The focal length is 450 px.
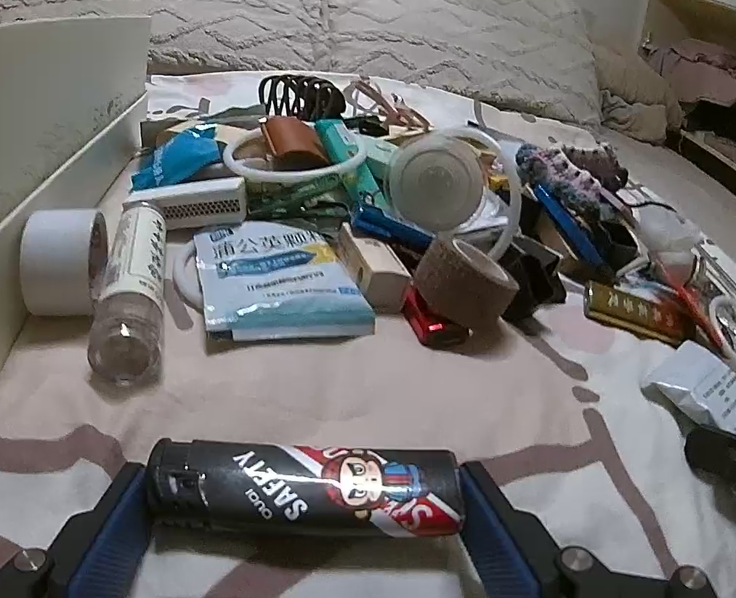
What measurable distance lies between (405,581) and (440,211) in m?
0.187

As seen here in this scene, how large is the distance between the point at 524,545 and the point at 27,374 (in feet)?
0.516

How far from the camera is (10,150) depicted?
0.113 metres

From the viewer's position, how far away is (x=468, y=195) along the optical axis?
234mm

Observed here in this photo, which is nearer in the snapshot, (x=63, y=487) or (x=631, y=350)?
(x=63, y=487)

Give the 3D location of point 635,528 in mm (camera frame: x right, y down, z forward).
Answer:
(94, 72, 116)

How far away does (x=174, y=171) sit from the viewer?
224 millimetres

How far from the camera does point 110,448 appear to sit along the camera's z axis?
107mm

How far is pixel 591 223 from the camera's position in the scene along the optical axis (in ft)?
0.880

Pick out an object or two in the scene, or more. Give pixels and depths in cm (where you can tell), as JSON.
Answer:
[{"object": "black lighter", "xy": [304, 496], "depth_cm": 9.6}, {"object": "white tape roll", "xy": [57, 271], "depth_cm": 13.1}, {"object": "clear bottle", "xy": [133, 296]}]

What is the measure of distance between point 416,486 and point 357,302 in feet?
0.299

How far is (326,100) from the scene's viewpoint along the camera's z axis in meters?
0.346

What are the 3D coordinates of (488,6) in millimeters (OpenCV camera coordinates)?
(289, -649, 811)

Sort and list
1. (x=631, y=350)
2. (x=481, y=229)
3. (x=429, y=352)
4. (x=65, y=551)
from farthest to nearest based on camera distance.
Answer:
(x=481, y=229), (x=631, y=350), (x=429, y=352), (x=65, y=551)

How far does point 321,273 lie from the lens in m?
0.188

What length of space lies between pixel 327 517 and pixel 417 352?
0.092 meters

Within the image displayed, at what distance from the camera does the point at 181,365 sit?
14.4 cm

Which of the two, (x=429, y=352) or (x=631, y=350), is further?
(x=631, y=350)
